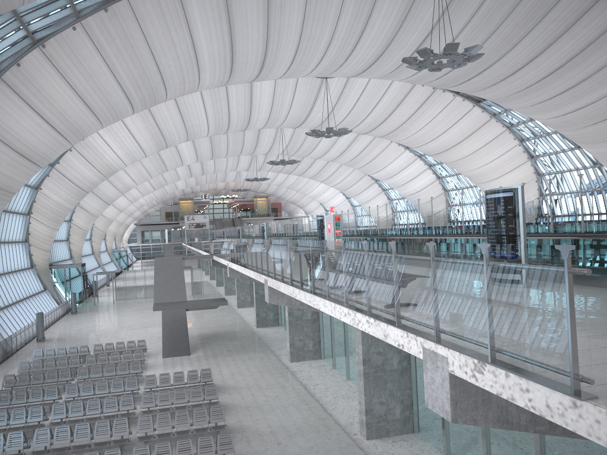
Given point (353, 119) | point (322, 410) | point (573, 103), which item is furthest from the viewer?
point (353, 119)

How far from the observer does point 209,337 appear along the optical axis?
31.9 meters

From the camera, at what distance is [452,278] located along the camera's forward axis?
16.9 feet

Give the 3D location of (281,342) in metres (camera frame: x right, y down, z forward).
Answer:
(-1.27, 6.58, 30.01)

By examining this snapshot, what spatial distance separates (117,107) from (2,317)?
1521 cm

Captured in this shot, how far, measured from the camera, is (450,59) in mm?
26272

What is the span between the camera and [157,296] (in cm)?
2754

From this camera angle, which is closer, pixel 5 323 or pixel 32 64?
pixel 32 64

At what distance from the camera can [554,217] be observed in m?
12.5

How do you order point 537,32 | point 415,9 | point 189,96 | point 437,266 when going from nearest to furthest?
point 437,266 → point 415,9 → point 537,32 → point 189,96

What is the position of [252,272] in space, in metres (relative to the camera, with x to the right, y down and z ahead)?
(-1.69, 1.50, 17.57)

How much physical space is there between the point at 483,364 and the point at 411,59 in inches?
917

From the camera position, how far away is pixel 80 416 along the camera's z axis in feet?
61.4

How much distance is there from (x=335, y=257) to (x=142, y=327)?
31.0 metres

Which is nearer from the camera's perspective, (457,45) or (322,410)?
(322,410)

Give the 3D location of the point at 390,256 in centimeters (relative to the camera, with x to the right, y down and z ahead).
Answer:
(109, 36, 655)

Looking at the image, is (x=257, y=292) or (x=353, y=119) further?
(x=353, y=119)

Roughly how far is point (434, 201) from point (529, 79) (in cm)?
2265

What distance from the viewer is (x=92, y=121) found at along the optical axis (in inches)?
1166

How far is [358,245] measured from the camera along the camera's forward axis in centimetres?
763

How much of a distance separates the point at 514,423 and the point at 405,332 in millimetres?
1485

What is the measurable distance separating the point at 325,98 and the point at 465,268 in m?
44.4

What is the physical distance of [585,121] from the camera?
3854 cm
